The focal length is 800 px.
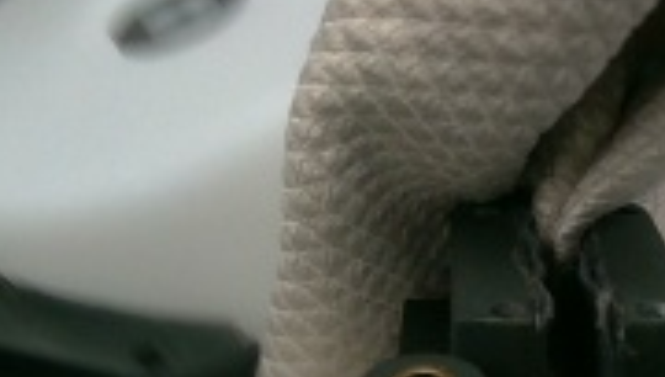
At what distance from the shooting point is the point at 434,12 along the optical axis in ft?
0.248

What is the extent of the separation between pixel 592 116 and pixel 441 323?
28 mm

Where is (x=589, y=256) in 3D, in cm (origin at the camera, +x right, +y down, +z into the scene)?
(2.8, 0.7, 8.4)

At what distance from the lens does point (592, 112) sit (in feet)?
0.276

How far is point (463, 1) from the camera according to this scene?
0.242 ft

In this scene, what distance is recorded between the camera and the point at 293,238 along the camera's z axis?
89 mm

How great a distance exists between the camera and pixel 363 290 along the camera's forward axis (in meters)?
0.092

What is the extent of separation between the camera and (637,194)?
86 millimetres

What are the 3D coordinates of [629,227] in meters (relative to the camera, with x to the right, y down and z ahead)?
(0.034, 0.004, 0.086)

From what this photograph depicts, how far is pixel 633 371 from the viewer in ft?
0.234

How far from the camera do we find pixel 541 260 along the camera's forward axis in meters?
0.087

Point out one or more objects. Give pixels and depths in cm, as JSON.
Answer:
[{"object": "beige textured cloth", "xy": [530, 9], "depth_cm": 7.2}]

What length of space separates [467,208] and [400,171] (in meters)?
0.010

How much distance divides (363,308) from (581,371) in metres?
0.026

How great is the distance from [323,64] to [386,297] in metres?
0.028
